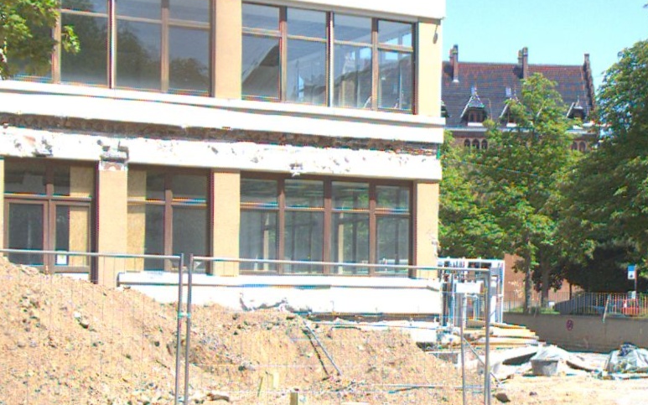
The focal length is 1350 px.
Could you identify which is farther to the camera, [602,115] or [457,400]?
[602,115]

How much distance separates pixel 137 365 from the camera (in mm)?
20860

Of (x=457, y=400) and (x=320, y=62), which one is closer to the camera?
(x=457, y=400)

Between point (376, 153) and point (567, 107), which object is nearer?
point (376, 153)

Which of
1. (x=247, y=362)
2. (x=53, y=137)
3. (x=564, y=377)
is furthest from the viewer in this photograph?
(x=53, y=137)

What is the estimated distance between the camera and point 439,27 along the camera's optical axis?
3749 centimetres

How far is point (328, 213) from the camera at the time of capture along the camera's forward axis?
118 feet

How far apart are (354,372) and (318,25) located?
15.6 m

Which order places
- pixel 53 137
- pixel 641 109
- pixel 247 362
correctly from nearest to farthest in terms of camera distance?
pixel 247 362 → pixel 53 137 → pixel 641 109

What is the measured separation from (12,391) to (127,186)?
15.9 m

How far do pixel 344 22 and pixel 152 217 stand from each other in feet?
25.7

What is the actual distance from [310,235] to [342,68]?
5.25m

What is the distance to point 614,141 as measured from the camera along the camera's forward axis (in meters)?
45.7

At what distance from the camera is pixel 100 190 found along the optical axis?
33.2 m

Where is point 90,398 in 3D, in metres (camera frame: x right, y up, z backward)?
(-3.13, -2.53, -18.43)

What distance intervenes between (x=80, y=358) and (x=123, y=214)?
1419cm

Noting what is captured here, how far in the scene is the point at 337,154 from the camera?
35909mm

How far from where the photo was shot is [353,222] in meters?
36.4

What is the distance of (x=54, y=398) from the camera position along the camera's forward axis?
1800cm

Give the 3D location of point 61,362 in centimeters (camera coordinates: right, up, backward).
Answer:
(-362, -212, -1892)

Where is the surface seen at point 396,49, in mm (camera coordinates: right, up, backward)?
(2000, 3962, -37097)

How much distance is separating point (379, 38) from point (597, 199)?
42.3 feet

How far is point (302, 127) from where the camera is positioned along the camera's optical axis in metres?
35.5
